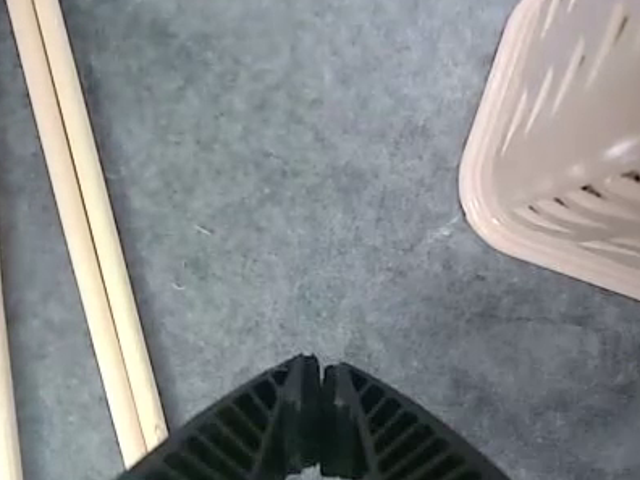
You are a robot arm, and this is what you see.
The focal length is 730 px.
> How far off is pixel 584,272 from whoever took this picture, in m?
0.180 m
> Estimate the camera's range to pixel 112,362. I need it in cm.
17.4 cm
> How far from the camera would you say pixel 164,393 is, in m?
0.178 m
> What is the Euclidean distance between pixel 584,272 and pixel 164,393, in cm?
10.7 cm
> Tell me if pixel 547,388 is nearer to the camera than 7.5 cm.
nope
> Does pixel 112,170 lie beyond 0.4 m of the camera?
nope
